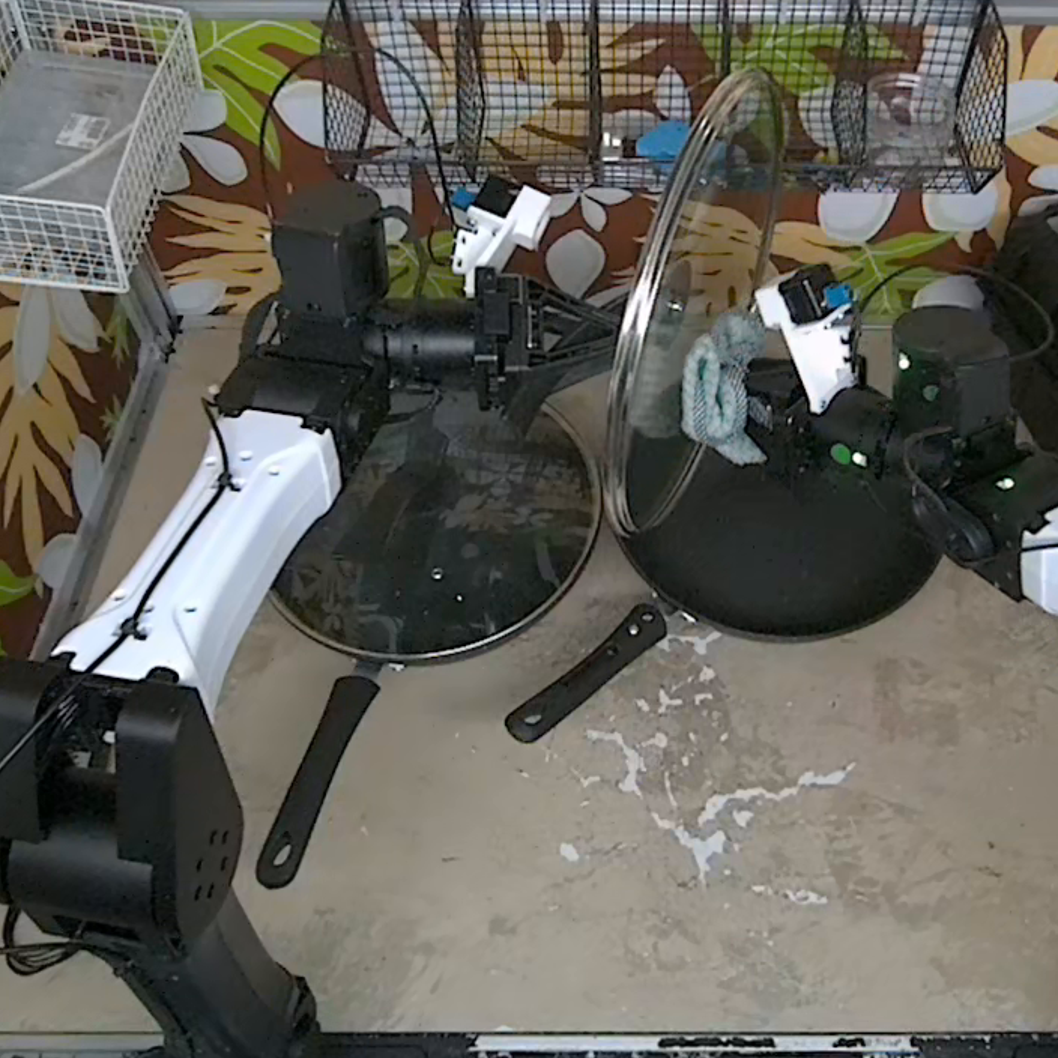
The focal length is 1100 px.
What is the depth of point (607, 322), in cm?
69.7
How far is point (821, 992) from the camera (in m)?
0.807
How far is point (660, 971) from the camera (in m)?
0.814
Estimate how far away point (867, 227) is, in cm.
117.5
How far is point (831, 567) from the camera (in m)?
0.986
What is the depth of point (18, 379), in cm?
99.5
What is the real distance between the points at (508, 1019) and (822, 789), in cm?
30.0
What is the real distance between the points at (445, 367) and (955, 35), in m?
0.569
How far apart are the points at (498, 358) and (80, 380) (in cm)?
64.9
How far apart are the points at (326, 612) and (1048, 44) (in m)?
0.856
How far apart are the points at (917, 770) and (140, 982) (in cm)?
61.0
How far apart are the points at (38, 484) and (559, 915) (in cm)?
62.3
